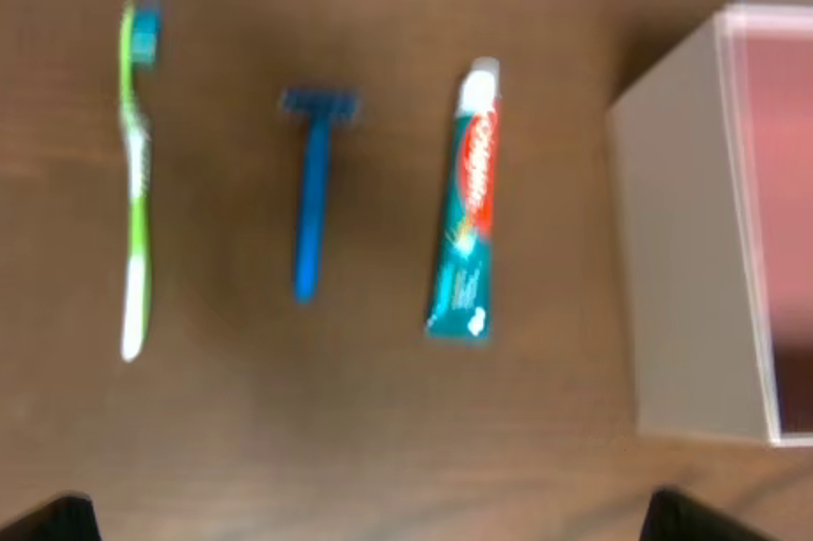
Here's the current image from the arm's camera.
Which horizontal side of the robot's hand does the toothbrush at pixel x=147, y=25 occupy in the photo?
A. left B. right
A

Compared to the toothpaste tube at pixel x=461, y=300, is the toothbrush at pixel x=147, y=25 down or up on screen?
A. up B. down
A

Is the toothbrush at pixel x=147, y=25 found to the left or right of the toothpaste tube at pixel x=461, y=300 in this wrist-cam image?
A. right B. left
B

